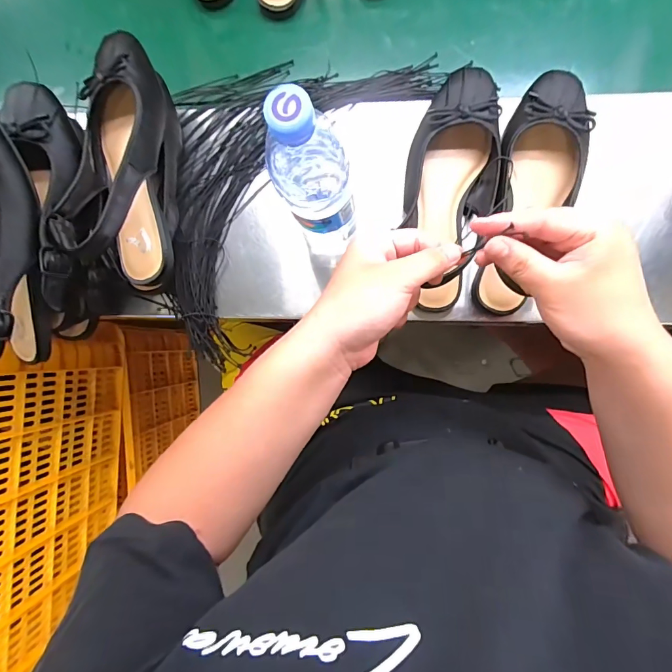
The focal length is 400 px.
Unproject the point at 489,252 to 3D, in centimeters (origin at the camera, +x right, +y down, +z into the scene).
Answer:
(10.8, -5.9, 28.0)

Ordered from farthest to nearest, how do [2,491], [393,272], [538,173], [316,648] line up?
[2,491] > [538,173] > [393,272] > [316,648]

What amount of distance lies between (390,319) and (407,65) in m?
0.36

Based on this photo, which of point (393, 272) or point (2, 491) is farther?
point (2, 491)

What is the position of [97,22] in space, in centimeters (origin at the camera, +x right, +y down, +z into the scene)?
(-28.2, -37.0, 46.9)

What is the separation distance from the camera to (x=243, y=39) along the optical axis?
49.6cm

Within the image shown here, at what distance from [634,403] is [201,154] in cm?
48.9

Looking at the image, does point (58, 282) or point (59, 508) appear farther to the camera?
point (59, 508)

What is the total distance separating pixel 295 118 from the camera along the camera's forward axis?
0.824ft

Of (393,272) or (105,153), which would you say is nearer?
(393,272)

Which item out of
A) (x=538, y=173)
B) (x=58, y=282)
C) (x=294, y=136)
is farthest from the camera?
(x=538, y=173)

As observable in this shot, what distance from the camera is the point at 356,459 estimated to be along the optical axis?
40.9cm

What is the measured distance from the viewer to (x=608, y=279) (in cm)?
26.4

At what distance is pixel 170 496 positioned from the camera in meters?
0.31

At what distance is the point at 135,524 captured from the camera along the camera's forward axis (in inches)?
11.83

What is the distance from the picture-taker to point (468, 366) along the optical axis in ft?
4.02

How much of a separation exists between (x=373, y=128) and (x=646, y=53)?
0.31 meters

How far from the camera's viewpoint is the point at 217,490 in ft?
1.01

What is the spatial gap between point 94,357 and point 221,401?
24.66 inches

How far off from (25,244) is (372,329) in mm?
339

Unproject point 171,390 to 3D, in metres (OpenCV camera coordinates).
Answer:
(-0.451, 0.148, 1.088)

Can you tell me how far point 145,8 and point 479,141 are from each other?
1.409ft

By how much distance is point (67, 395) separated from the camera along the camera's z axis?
72.9 centimetres
